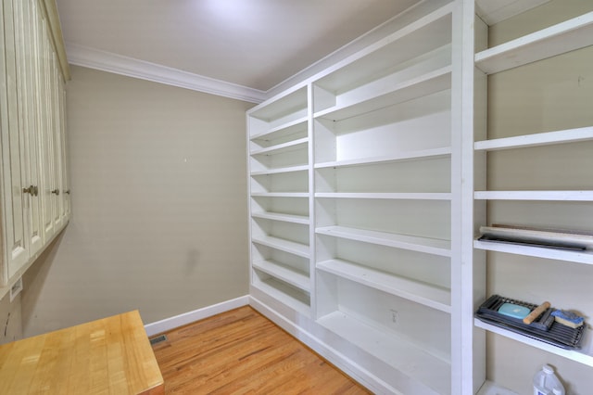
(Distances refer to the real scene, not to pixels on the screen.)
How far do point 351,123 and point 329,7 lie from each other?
32.3 inches

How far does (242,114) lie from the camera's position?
10.0 ft

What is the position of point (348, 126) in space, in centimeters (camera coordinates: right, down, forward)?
(44, -60, 218)

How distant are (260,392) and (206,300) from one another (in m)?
1.30

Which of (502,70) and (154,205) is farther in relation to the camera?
(154,205)

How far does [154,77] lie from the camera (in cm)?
247

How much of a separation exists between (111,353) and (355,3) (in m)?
2.24

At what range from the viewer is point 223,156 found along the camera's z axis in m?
2.93

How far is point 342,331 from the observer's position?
6.57ft

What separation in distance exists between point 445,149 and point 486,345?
3.66 ft

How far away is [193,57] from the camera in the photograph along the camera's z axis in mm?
2295

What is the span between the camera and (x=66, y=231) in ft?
6.98

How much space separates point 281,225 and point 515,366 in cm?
223

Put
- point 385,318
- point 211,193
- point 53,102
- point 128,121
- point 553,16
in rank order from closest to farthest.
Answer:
point 553,16 → point 53,102 → point 385,318 → point 128,121 → point 211,193

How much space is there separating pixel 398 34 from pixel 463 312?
1.56m

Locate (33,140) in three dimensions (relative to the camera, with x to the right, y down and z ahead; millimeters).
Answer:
(-1057, -229, 1039)

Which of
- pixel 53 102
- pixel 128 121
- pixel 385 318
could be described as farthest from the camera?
pixel 128 121

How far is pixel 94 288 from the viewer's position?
7.38ft

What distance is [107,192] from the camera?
2.31 metres

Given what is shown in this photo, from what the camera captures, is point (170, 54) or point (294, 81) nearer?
point (170, 54)

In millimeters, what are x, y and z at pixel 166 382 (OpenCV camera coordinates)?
(-965, 1370, 1913)

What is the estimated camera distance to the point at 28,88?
982mm

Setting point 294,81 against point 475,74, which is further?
point 294,81
